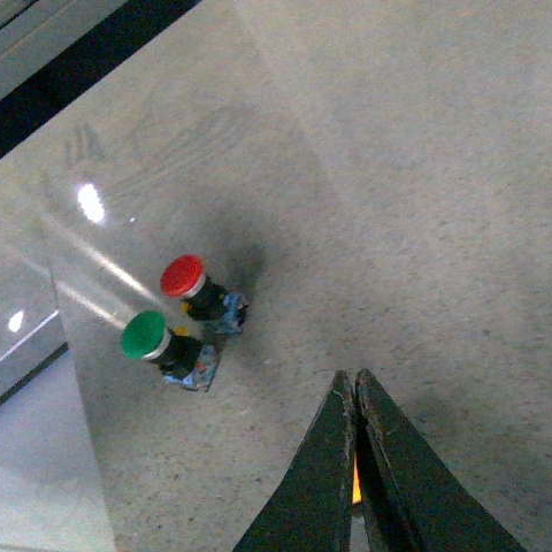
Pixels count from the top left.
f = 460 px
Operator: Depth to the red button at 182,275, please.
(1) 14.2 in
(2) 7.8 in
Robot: 1
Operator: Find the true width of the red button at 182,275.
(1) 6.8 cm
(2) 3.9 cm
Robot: 2
